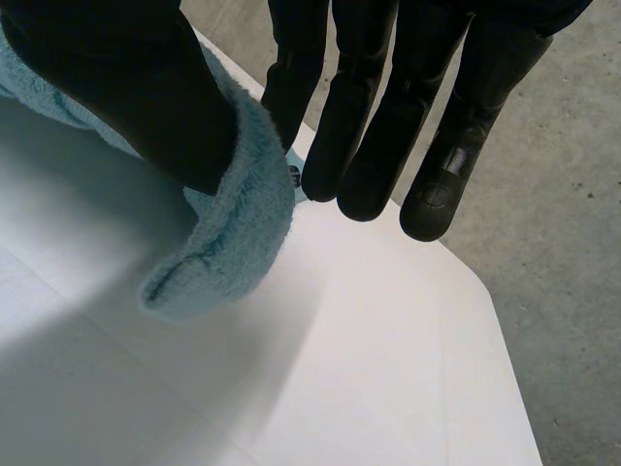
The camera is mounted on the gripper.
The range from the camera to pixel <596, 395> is 0.690 metres.
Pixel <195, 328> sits 0.207 metres from the camera.
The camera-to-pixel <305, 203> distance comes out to 0.409 metres.
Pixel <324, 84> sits 0.634 metres from the camera.
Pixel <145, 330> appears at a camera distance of 0.187 metres.
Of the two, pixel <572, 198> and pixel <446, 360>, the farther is pixel <572, 198>.
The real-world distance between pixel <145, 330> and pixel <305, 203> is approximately 0.247 metres.
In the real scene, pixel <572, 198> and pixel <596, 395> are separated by 0.382 metres, point to point.
